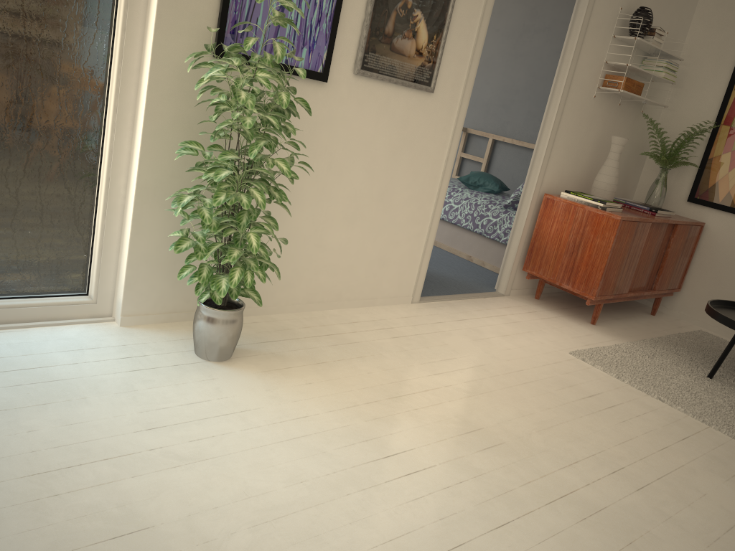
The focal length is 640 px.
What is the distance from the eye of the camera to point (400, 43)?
117 inches

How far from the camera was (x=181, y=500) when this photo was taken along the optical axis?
166cm

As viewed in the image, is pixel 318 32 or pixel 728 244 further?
pixel 728 244

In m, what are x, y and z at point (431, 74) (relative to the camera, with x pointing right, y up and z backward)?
(0.32, 0.98, -3.17)

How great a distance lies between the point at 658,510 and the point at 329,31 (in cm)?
222

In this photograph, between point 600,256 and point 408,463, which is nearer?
point 408,463

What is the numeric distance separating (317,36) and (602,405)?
2.04 m

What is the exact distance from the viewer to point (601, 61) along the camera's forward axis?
4.09m

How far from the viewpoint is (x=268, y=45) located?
8.38 ft

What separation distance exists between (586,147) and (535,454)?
267 centimetres

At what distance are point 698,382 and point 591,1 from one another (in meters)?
2.28

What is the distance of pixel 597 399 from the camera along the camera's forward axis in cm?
291

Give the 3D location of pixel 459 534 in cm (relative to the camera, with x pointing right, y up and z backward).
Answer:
(26, -73, -177)

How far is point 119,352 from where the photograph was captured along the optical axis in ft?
7.74

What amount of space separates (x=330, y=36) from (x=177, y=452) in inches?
71.0

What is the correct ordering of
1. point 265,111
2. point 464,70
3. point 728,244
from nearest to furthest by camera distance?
point 265,111
point 464,70
point 728,244

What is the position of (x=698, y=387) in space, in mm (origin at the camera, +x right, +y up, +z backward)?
(1715, -606, -3295)

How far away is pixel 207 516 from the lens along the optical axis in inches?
63.8

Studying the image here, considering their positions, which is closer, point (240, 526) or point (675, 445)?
point (240, 526)

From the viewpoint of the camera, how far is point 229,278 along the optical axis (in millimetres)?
2218

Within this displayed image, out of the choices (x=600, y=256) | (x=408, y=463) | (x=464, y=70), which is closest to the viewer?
(x=408, y=463)

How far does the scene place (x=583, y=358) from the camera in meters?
3.38

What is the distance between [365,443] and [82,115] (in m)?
1.55
